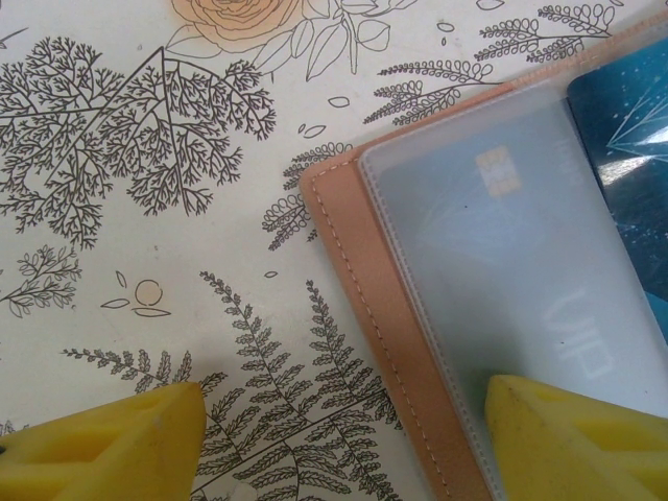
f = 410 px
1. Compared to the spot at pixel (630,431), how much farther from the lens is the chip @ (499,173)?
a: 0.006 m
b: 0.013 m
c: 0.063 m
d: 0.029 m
d
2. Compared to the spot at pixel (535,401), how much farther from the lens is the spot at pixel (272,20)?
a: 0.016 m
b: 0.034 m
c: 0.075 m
b
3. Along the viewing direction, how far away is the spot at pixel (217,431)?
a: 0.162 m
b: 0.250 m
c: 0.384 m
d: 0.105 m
d
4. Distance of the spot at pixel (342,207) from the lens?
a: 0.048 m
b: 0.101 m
b
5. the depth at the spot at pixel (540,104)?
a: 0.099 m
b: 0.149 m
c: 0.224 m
a
